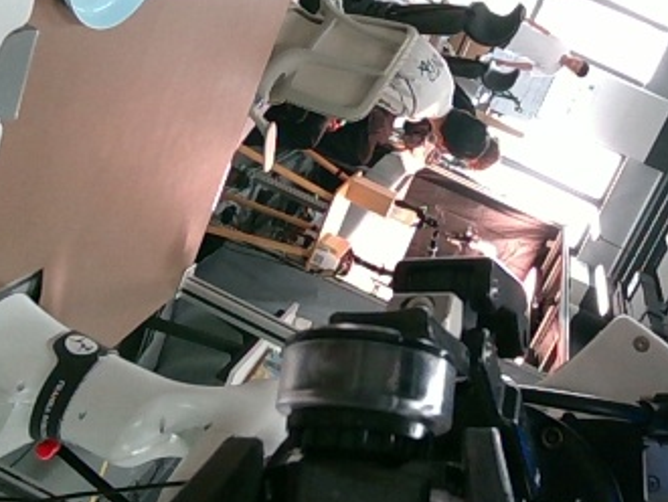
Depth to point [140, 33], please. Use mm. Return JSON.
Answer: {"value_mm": 991}
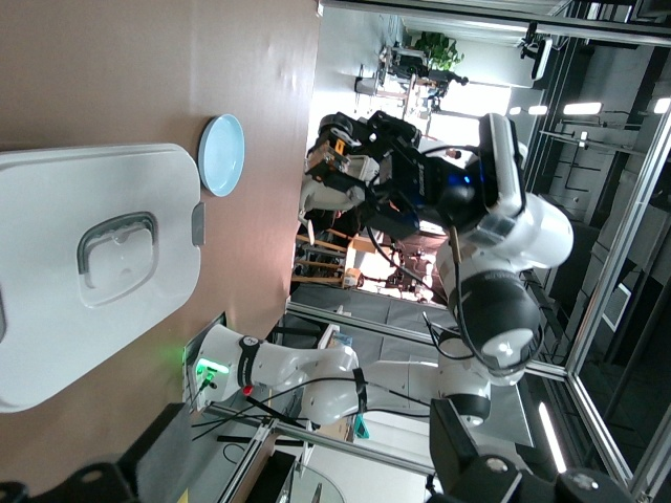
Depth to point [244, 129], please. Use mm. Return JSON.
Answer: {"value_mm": 1020}
